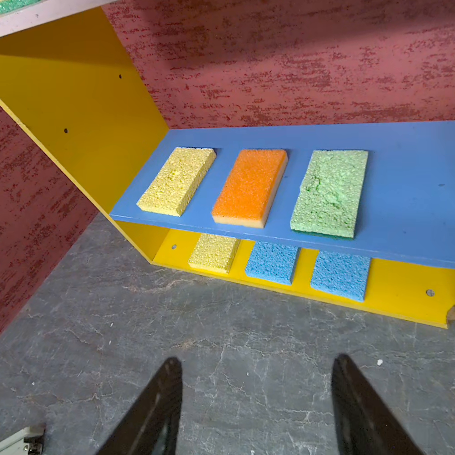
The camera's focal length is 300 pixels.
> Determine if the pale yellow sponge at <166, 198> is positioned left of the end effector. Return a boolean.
true
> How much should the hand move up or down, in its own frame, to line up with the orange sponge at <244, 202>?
down by 0.081 meters
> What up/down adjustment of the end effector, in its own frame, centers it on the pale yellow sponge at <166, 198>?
down by 0.102 meters
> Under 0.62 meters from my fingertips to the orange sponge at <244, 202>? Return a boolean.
true
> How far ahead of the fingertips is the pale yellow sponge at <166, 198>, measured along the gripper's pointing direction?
about 0.331 meters
